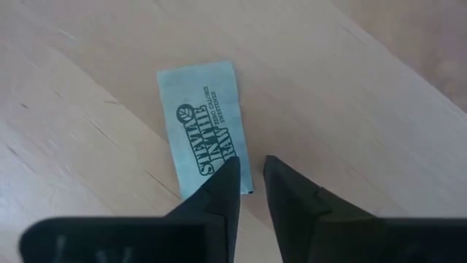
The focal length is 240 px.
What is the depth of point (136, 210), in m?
0.10
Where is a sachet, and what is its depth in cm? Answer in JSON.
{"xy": [209, 125], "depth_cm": 10.0}
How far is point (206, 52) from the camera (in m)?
0.10
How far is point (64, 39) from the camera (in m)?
0.10
